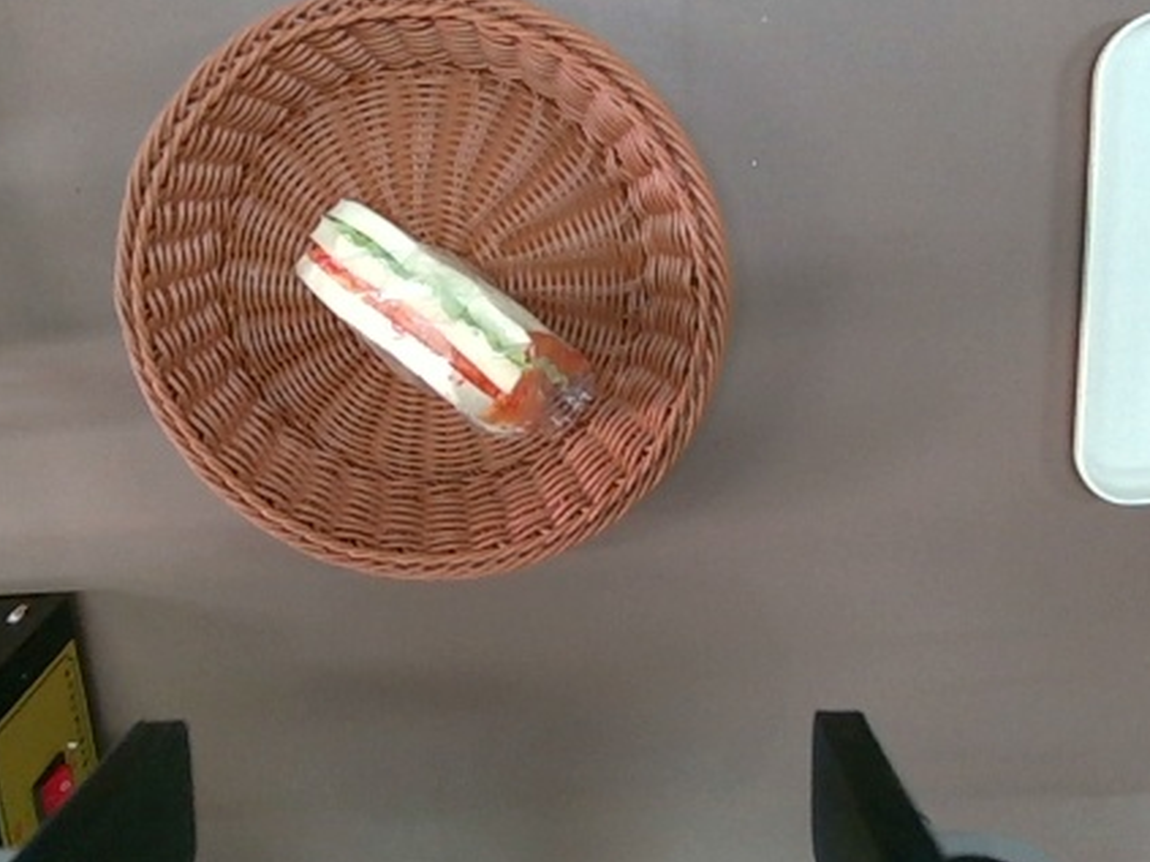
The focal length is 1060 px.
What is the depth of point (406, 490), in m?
0.573
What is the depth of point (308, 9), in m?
0.476
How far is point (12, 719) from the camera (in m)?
0.524
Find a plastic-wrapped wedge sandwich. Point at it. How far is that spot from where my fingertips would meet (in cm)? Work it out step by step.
Where the fingertips would meet: at (495, 682), depth ≈ 16.3 cm
Plastic-wrapped wedge sandwich: at (411, 300), depth ≈ 47.7 cm
Ahead = object depth - fingertip depth = 47.7 - 16.3 = 31.4 cm
Right of the fingertips ≈ -6.1 cm
Down from the fingertips ≈ -7.2 cm
Total distance = √(ahead² + right² + down²) = √(31.4² + (-6.1)² + (-7.2)²) = 32.8 cm
